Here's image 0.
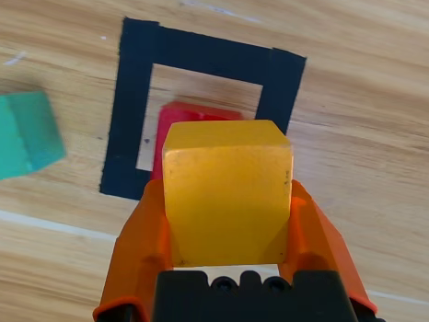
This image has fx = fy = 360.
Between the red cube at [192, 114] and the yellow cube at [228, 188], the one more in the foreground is the yellow cube.
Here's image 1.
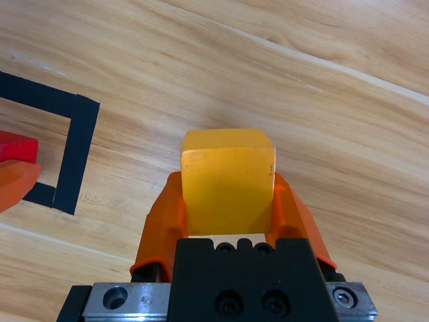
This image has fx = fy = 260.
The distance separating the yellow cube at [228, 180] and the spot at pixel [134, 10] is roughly 16.6 centimetres.
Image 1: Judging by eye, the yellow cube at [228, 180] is 10.9 centimetres from the camera.
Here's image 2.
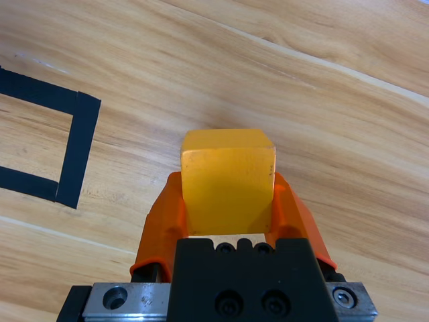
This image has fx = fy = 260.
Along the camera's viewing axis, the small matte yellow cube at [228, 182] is 11.0 centimetres out.
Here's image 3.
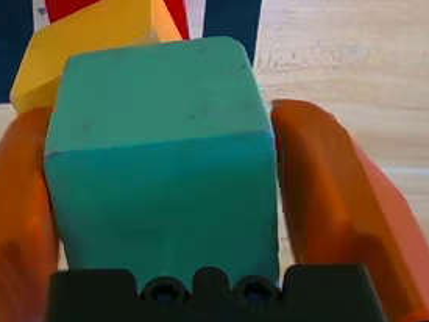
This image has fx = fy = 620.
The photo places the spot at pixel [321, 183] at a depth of 11.0 centimetres.
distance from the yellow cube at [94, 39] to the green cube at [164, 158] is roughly 4.3 centimetres
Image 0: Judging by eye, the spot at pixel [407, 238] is 22.2 centimetres from the camera.
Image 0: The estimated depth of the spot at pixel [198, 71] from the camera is 20.3 centimetres.
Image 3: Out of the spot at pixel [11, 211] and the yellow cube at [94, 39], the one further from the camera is the yellow cube at [94, 39].
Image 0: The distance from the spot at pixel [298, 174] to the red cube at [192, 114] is 7.2 centimetres.
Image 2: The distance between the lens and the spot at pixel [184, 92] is 21.8 centimetres.
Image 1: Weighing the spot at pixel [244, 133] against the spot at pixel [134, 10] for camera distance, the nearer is the spot at pixel [244, 133].
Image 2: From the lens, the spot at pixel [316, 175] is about 23.8 centimetres away.
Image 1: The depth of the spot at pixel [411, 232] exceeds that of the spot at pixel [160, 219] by 13.7 centimetres.
